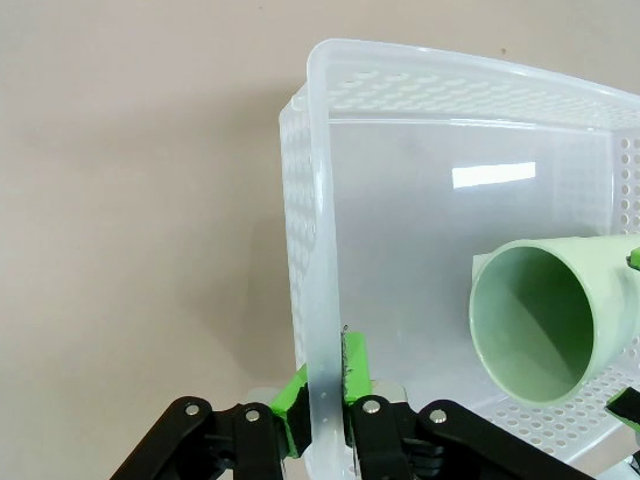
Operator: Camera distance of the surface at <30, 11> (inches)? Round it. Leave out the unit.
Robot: 7
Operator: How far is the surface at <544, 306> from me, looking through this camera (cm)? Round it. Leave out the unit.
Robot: 24
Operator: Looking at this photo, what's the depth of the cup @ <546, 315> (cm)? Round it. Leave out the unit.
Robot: 24
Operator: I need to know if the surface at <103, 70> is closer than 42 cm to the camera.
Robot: yes
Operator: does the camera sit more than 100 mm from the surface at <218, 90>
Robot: yes
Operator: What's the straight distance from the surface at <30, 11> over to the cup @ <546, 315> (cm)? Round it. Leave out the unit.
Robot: 37
